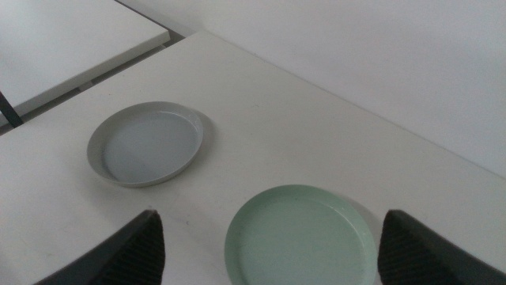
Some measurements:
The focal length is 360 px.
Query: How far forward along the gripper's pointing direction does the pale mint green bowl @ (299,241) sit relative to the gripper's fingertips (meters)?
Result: Estimated 0.305 meters.
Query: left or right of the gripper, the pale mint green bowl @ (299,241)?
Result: Should be right.
